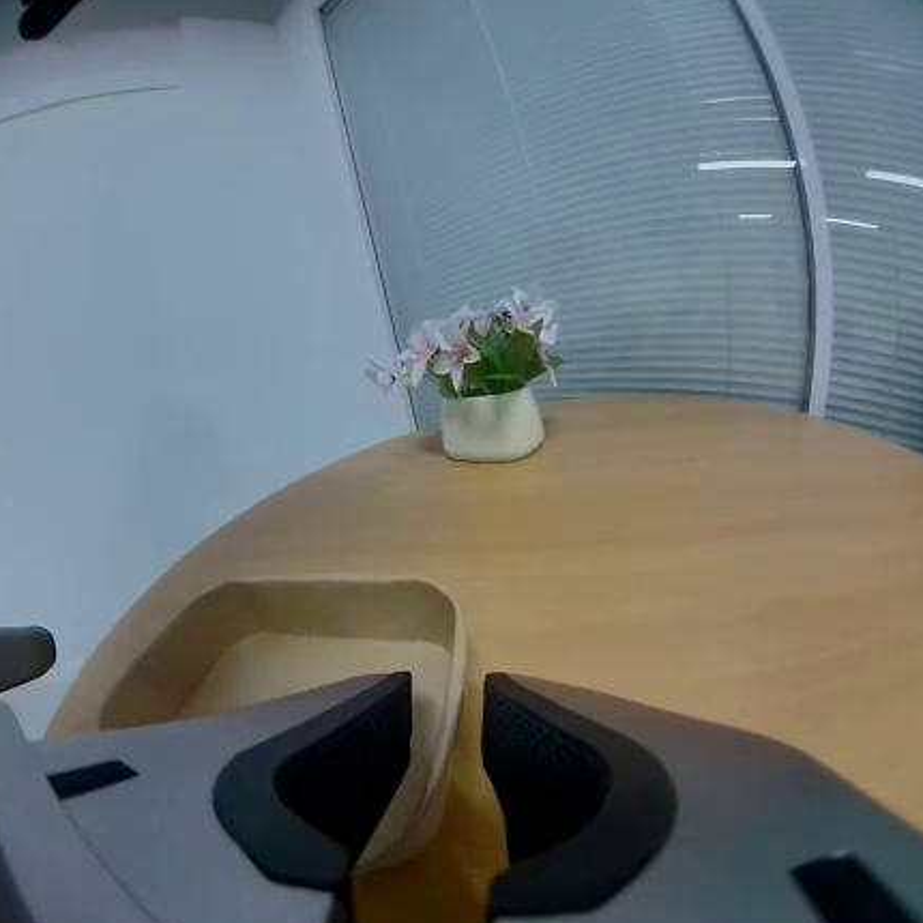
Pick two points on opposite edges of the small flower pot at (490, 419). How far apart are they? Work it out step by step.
True size ≈ 12.4 cm
Edges: (441, 435), (542, 419)
Size in pixels = √((542 − 441)² + (435 − 419)²) = 102 px
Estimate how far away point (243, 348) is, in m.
0.811
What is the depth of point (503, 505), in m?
0.268
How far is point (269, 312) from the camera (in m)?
0.836
